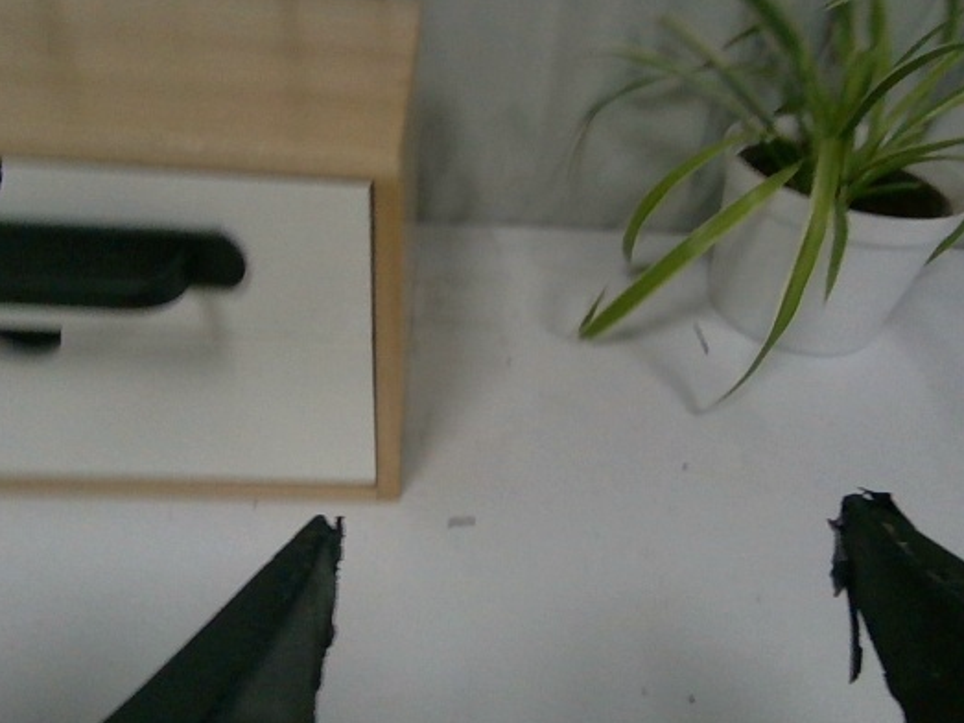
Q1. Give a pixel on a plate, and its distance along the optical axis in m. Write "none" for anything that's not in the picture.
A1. none

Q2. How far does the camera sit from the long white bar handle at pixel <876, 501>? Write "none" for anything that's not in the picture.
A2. none

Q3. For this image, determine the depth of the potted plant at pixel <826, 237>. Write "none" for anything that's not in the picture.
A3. Roughly 0.47 m.

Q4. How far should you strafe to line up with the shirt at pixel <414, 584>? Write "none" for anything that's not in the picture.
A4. none

